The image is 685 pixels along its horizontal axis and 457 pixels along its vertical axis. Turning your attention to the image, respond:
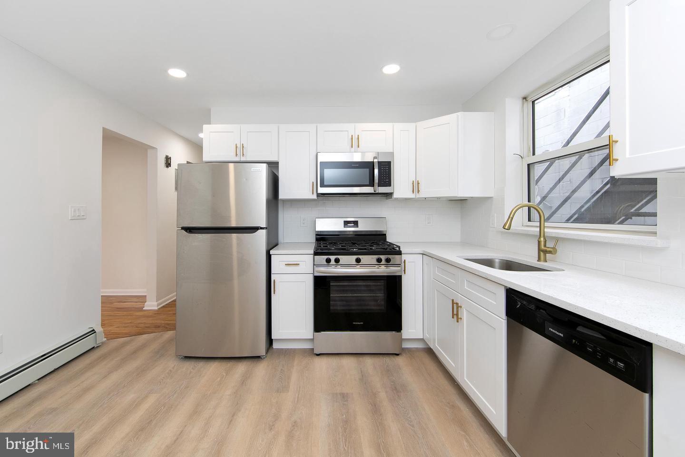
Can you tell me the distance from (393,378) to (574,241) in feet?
5.07

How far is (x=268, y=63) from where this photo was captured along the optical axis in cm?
229

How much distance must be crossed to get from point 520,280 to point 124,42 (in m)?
2.89

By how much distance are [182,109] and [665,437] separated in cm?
414

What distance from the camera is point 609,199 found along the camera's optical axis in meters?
1.69

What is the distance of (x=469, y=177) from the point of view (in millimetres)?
2604

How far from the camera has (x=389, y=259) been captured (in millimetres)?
2494

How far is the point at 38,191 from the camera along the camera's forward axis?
2.20 meters

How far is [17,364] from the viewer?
2.03 meters

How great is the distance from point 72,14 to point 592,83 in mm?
3214

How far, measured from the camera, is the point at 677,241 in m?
1.29

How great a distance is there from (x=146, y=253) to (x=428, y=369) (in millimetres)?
4203

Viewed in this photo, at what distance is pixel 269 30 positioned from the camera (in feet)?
6.20

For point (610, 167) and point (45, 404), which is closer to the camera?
point (610, 167)

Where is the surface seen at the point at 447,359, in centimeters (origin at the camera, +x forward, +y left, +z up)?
(210, -77, -95)

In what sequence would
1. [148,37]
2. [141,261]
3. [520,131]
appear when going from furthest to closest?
[141,261]
[520,131]
[148,37]

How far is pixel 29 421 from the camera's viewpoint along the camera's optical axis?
1688mm

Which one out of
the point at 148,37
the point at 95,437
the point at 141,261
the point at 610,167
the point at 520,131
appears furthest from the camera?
the point at 141,261

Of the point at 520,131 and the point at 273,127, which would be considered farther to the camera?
the point at 273,127

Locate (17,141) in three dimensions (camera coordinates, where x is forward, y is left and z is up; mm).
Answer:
(2049, 2313, 622)

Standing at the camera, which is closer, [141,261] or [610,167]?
[610,167]

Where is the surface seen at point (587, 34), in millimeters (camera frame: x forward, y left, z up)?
(1657, -1411, 1117)

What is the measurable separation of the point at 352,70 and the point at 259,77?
32.4 inches
